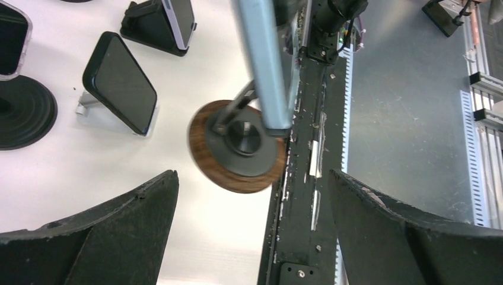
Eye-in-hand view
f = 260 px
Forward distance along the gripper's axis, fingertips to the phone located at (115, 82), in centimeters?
Approx. 16.3 centimeters.
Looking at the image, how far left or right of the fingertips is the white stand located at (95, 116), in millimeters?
Best guess: 246 millimeters left.
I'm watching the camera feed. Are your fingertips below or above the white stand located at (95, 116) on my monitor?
In the frame, the fingertips are below the white stand located at (95, 116).
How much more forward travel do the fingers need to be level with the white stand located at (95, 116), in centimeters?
Estimated 20.5 centimeters.
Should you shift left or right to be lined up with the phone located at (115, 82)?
I'm going with left.
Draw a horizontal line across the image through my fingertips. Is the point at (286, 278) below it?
Yes.
